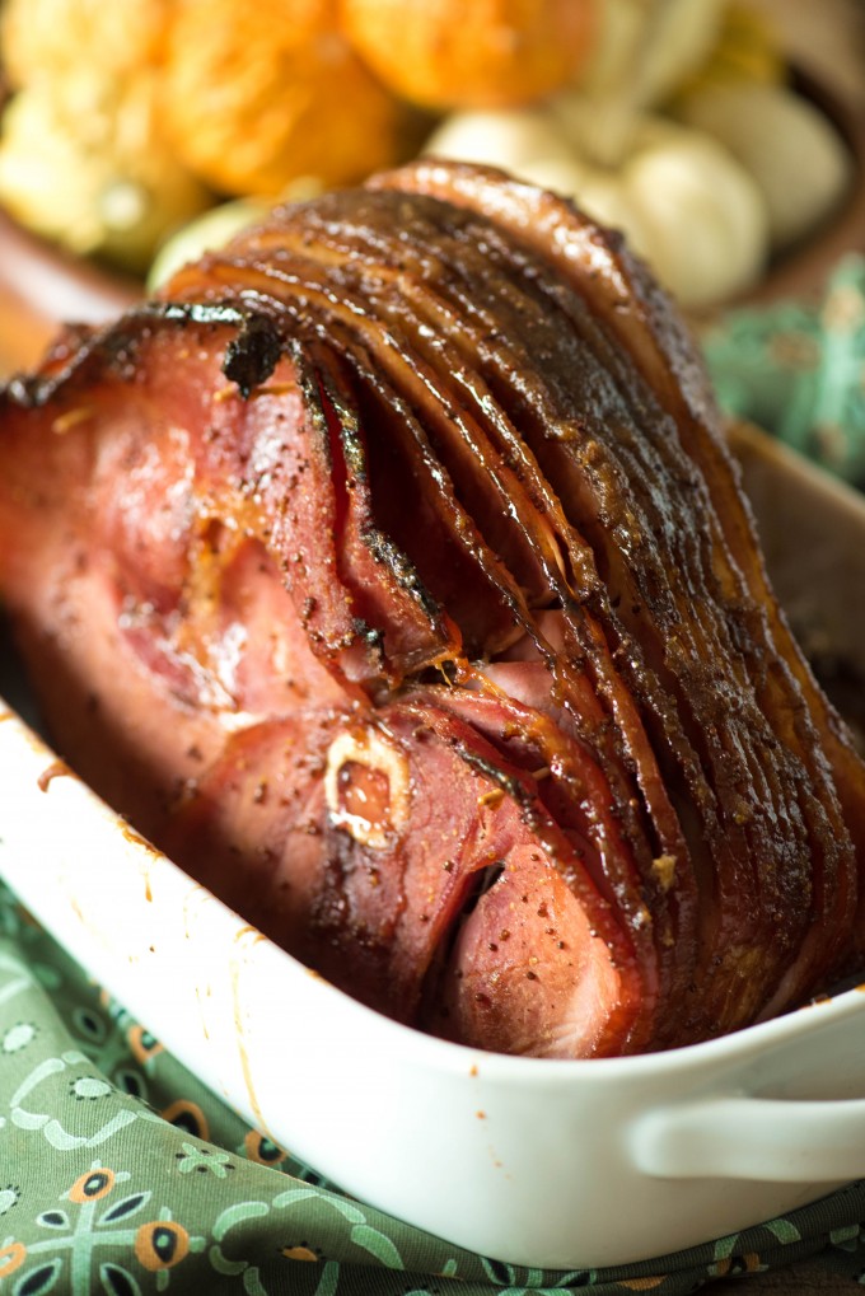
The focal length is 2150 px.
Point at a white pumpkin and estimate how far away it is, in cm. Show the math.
Location: (637, 191)
Edge pixels: (456, 116), (767, 251)
Size in pixels = √((767 − 456)² + (251 − 116)²) = 339 px
Real size ≈ 9.0 cm
Distance from the camera = focal length × real size ÷ size in pixels = 2150 × 9.0 ÷ 339 = 57.1 cm
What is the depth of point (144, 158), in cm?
56.5
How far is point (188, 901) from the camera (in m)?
0.35
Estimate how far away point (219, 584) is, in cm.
38.4
